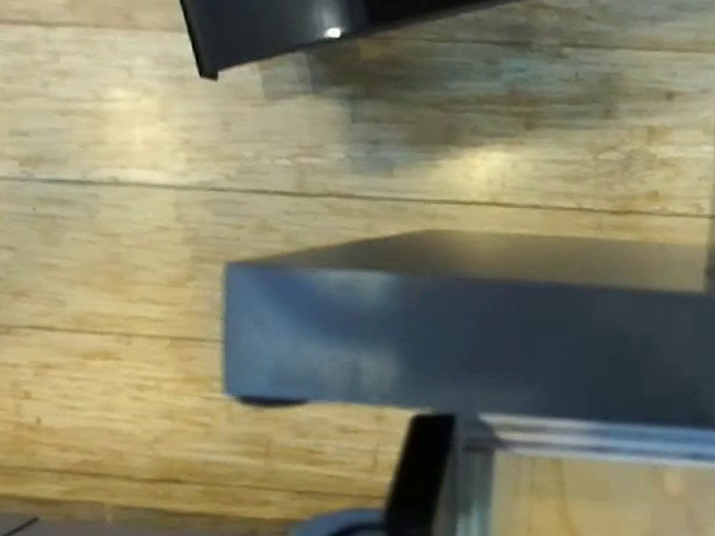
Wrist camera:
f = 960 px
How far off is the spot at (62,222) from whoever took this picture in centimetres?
95.8
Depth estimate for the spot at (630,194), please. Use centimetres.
81.5
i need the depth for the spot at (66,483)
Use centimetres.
97.5
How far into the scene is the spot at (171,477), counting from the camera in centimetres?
94.7
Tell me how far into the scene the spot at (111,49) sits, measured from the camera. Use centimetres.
93.3
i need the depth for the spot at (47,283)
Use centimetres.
96.6
